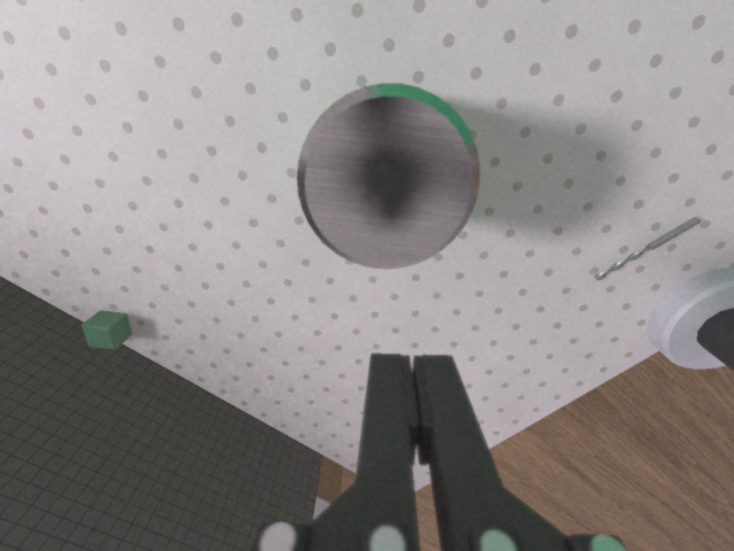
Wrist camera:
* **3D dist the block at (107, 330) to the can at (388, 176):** 11.1 in
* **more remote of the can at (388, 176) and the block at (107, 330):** The block
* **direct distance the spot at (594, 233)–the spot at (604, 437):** 75.0 in
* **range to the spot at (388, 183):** 5.2 in
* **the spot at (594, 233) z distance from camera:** 10.0 in
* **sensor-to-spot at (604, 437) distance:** 64.8 in
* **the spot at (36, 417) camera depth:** 16.1 in
